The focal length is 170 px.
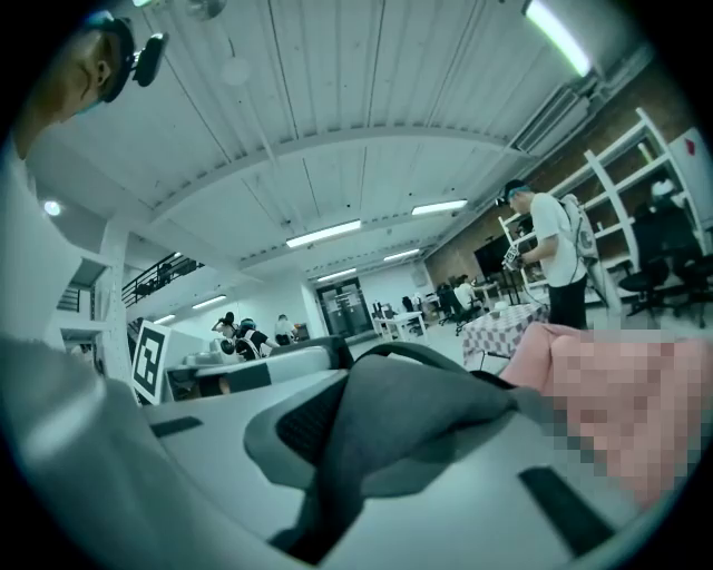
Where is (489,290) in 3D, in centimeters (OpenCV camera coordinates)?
(350.9, 3.8, 379.1)

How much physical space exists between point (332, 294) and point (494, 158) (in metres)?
5.129

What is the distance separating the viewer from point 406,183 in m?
2.477

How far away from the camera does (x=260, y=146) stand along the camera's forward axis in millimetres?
1227

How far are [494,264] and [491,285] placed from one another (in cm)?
54.5

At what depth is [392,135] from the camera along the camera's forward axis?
54.61 inches

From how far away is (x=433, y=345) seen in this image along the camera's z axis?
3311 millimetres

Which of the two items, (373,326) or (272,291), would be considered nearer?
(272,291)

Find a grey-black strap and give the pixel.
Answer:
(383,440)

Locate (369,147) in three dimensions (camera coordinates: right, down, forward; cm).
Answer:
(15.0, -167.5, 165.9)

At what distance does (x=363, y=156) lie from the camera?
1.778 meters

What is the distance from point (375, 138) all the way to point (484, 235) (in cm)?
386.6

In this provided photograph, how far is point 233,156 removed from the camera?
119.2 cm

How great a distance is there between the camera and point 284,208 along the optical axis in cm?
227.7

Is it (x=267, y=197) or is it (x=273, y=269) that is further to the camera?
(x=273, y=269)

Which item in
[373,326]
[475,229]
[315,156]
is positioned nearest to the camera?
[315,156]

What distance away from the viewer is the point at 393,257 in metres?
5.142

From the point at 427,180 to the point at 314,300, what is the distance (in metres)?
4.263
